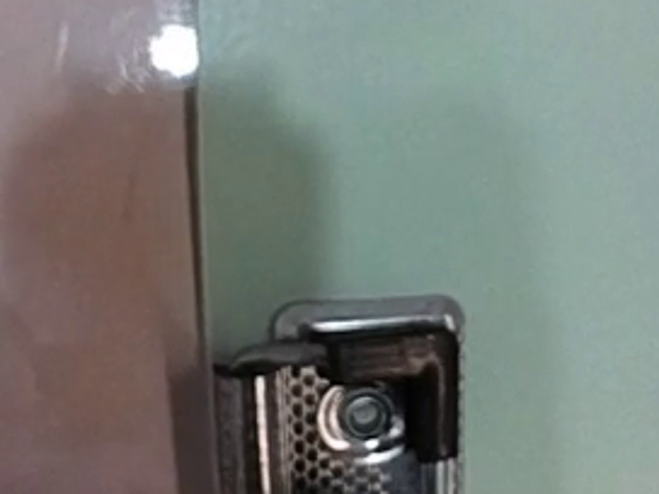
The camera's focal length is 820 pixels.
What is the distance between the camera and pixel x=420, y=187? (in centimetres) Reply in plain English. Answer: Measured from the camera, pixel x=420, y=187 is 9.7 centimetres away.
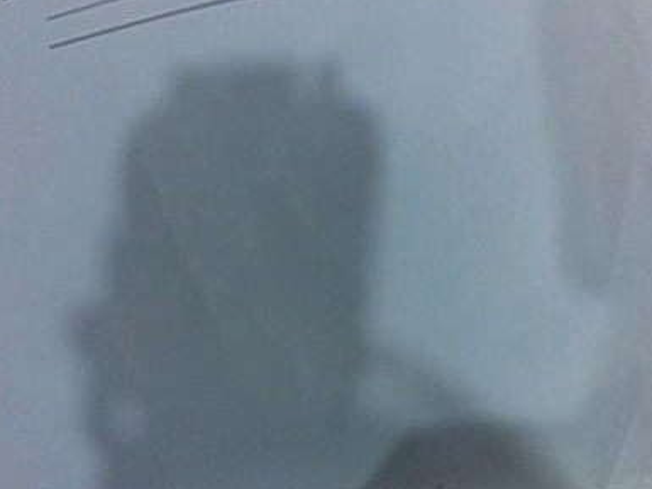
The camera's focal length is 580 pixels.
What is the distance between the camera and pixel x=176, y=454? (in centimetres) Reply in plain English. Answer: Measured from the camera, pixel x=176, y=454 is 9.3 centimetres away.
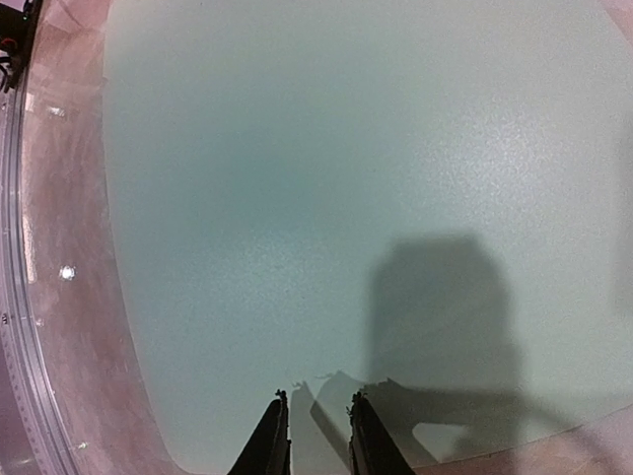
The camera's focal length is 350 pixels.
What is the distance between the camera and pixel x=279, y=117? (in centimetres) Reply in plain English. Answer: Measured from the camera, pixel x=279, y=117 is 11.3 centimetres away.
